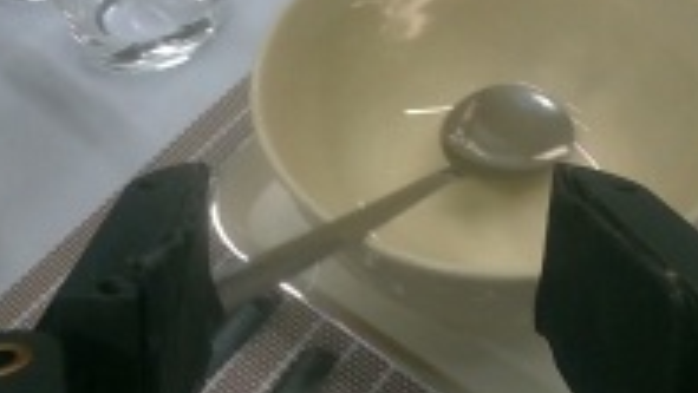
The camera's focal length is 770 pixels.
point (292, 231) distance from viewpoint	25 cm.
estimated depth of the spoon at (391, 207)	18 cm.
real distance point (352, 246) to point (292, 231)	8 cm.
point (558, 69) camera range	24 cm.
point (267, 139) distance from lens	18 cm.
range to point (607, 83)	23 cm.
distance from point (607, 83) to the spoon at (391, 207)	9 cm.
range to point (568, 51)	24 cm.
